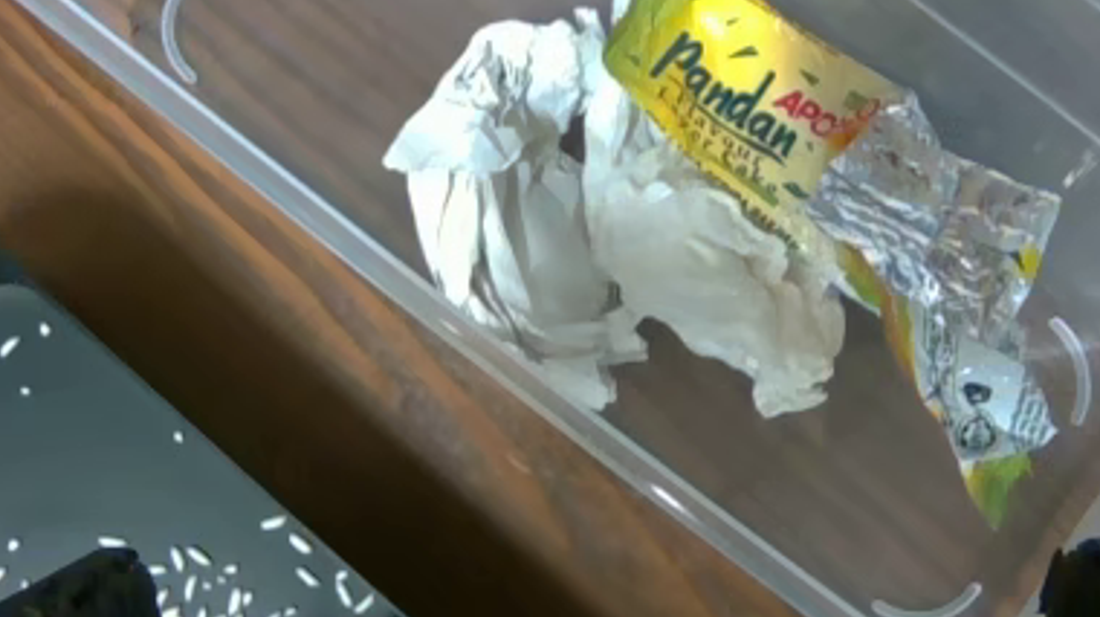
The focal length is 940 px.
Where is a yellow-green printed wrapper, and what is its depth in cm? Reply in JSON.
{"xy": [780, 99], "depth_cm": 24.2}
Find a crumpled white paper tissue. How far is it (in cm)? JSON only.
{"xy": [591, 233], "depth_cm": 23.8}
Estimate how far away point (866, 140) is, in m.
0.24
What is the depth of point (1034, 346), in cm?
27.3
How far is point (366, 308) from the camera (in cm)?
25.7
